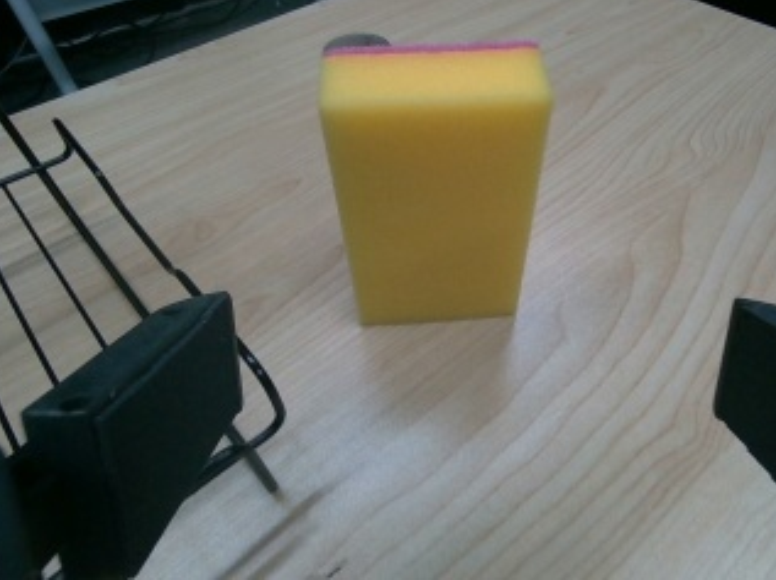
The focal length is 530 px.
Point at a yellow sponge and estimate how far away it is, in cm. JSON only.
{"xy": [436, 108], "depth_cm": 15.5}
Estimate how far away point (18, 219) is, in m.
0.277
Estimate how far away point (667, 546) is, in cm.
17.8
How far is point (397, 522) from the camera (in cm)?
18.4
